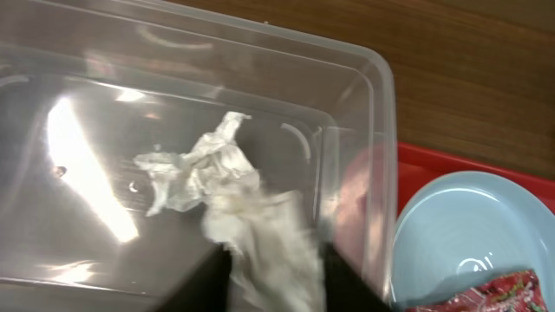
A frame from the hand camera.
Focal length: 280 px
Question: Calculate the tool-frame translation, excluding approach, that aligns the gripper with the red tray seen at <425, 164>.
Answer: In the gripper's frame, pointing the fingers straight at the red tray seen at <425, 164> calls for a shift of 140 millimetres to the right and 50 millimetres down.

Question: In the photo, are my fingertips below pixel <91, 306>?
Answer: No.

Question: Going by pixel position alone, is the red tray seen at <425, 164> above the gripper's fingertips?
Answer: Yes.

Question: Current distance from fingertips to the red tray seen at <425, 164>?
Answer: Around 221 millimetres to the red tray seen at <425, 164>.

